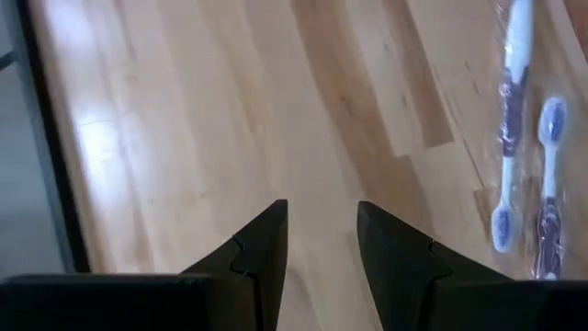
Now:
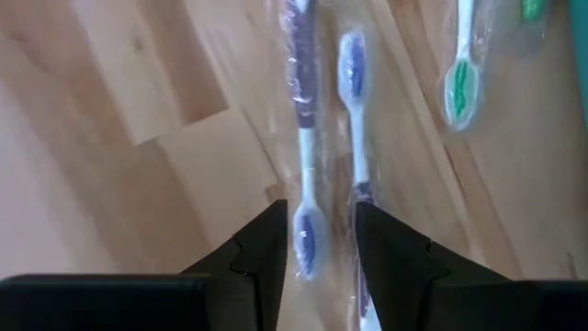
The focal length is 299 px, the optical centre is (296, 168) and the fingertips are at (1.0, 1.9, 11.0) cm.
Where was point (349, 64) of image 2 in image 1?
[551, 121]
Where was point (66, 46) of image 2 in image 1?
[365, 103]
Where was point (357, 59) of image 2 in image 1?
[558, 118]
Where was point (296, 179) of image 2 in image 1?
[497, 188]
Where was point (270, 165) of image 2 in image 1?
[478, 177]
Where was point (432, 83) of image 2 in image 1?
out of view
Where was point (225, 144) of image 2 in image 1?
[449, 162]
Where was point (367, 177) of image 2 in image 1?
[554, 194]
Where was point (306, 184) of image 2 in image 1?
[504, 192]
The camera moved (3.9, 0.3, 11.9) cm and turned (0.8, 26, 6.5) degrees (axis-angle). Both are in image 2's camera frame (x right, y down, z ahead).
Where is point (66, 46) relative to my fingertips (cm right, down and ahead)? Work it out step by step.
Match in image 1: (365, 103)
Lens distortion: small
Corrected for the turn = (365, 103) rotated by (-0.8, -26, -6.5) degrees = (220, 108)
Parallax in x = 220 - 66 = 154 px
Pixels from centre = 220 - 296 = -76 px
Depth = (focal length · move right - pixels from centre · move ahead) / parallax = (299 · 3.9 - (-76) · 11.9) / 154 = (1166.1 - (-904.4)) / 154 = 2070.5 / 154 = 13.4 cm
Right of the camera ≈ -10.5 cm
Down from the camera ≈ -5.5 cm
From the fingertips = (right, down, depth) - fingertips = (-10.5, -5.5, 13.4) - (1.0, 1.9, 11.0) = (-11.5, -7.4, 2.4) cm
Between the fingers? no
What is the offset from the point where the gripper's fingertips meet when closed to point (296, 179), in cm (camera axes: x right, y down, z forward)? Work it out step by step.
Match in image 1: (497, 188)
Lens distortion: too large to triangulate
Depth ≈ 14.6 cm
Right of the camera = (x - centre x) · depth / focal length = (296 - 296) · 14.6 / 299 = 0.0 cm
Down from the camera = (y - centre y) · depth / focal length = (179 - 168) · 14.6 / 299 = 0.5 cm
From the fingertips = (right, down, depth) - fingertips = (0.0, 0.5, 14.6) - (1.0, 1.9, 11.0) = (-1.0, -1.4, 3.6) cm
Between the fingers? no
